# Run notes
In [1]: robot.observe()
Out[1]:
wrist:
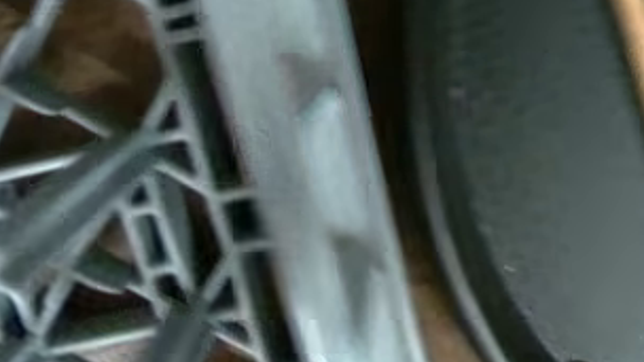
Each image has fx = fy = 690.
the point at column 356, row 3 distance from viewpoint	190 millimetres.
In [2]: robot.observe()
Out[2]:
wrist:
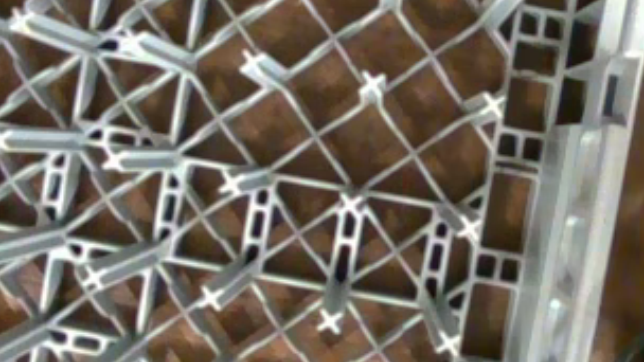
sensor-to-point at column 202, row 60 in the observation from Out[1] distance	191 millimetres.
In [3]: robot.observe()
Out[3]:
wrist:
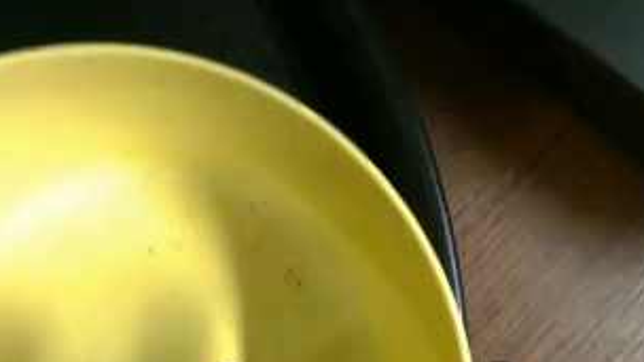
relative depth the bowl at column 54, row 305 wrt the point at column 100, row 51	29 millimetres.
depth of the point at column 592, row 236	162 millimetres.
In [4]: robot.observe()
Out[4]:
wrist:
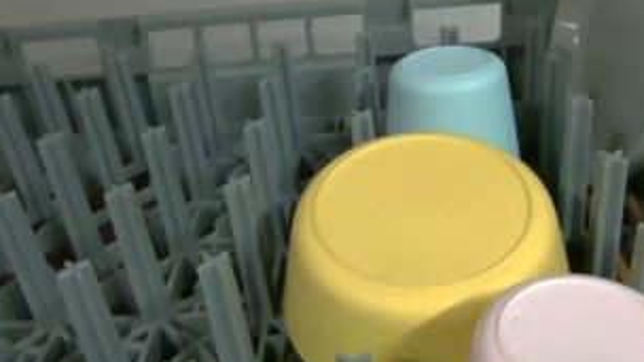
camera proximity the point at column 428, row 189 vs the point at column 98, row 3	The point at column 428, row 189.
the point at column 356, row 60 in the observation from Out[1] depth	194 millimetres.
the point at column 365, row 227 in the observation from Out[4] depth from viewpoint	250 millimetres.
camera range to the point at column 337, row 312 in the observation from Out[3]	136 millimetres.
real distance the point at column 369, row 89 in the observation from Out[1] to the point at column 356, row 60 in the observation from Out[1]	9 millimetres.
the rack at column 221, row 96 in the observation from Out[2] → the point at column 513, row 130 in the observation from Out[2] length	166 millimetres.
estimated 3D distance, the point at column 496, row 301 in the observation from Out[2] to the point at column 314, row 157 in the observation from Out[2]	131 millimetres.
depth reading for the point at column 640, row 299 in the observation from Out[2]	378 millimetres.
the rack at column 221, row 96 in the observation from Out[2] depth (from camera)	396 millimetres.
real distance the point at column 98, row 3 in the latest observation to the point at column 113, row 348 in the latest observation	420 millimetres.
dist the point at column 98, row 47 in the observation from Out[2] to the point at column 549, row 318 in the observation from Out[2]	282 millimetres.
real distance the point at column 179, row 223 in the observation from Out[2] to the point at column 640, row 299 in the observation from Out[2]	265 millimetres.
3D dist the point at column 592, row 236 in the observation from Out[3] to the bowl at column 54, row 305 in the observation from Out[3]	121 millimetres.
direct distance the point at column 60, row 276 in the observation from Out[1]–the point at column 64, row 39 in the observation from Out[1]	72 millimetres.
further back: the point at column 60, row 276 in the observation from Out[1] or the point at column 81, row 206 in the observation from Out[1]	The point at column 60, row 276 in the observation from Out[1].
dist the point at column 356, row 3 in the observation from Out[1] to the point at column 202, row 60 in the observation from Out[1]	45 millimetres.
